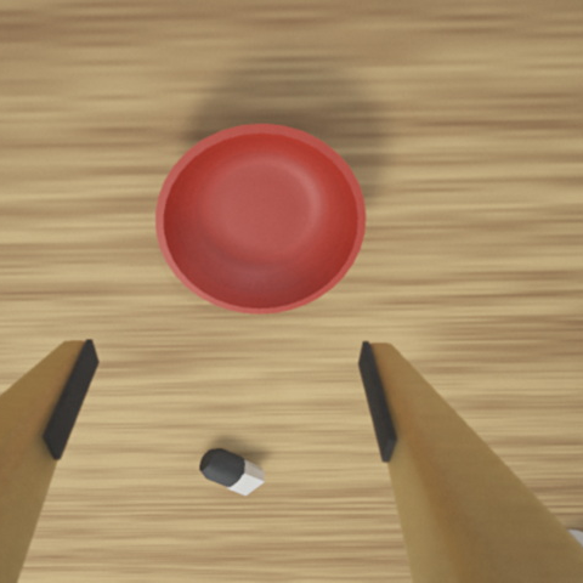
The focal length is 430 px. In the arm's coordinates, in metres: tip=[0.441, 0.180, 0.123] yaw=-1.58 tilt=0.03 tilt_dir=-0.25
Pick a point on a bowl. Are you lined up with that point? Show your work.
Bowl: at (260, 219)
Going straight down, the gripper lands at: (239, 188)
Error right in the picture ≈ 0.009 m
Error up in the picture ≈ -0.013 m
Picture right, in the arm's axes = (cos(yaw), sin(yaw)) = (cos(-1.58), sin(-1.58)) = (-0.009, -1.000)
Picture up, in the arm's axes = (-sin(yaw), cos(yaw)) = (1.000, -0.009)
Move = error right · picture right + error up · picture up = 0.009 · (-0.009, -1.000) + (-0.013) · (1.000, -0.009) = (-0.013, -0.009) m
New position = tip + move = (0.441, 0.180) + (-0.013, -0.009) = (0.428, 0.171) m
Length of the move = √((-0.013)² + (-0.009)²) = 0.016 m
Lined up (within 0.02 m)? 0.016 < 0.02, so yes
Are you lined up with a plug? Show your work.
Plug: at (231, 470)
Going straight down, the gripper lands at: (239, 188)
Error right in the picture ≈ -0.008 m
Error up in the picture ≈ -0.179 m
Picture right, in the arm's axes = (cos(yaw), sin(yaw)) = (cos(-1.58), sin(-1.58)) = (-0.009, -1.000)
Picture up, in the arm's axes = (-sin(yaw), cos(yaw)) = (1.000, -0.009)
Move = error right · picture right + error up · picture up = -0.008 · (-0.009, -1.000) + (-0.179) · (1.000, -0.009) = (-0.179, 0.010) m
New position = tip + move = (0.441, 0.180) + (-0.179, 0.010) = (0.262, 0.190) m
Length of the move = √((-0.179)² + 0.010²) = 0.179 m
Lined up (within 0.02 m)? 0.179 ≥ 0.02, so no
